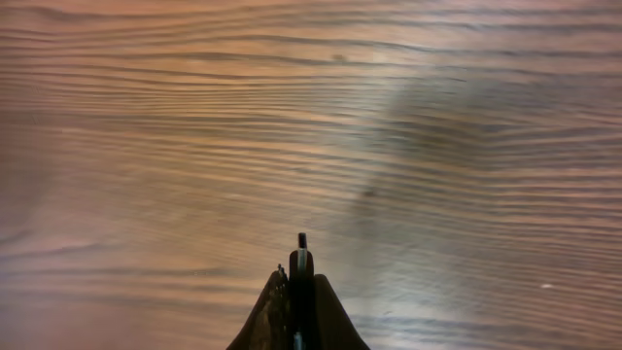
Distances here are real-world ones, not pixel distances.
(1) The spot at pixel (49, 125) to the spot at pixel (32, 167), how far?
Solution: ~1.6 inches.
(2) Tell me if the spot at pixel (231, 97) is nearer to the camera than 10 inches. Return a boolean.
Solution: True
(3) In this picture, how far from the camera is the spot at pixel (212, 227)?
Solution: ~7.5 inches.
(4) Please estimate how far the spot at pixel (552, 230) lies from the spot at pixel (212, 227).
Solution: ~6.8 inches.
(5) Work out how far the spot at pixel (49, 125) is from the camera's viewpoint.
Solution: ~8.7 inches.
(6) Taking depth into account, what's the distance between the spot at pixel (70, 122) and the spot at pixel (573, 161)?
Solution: ~11.2 inches.
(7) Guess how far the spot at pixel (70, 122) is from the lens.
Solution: ~8.4 inches.
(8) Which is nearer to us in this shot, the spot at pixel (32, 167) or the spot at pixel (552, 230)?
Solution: The spot at pixel (552, 230).
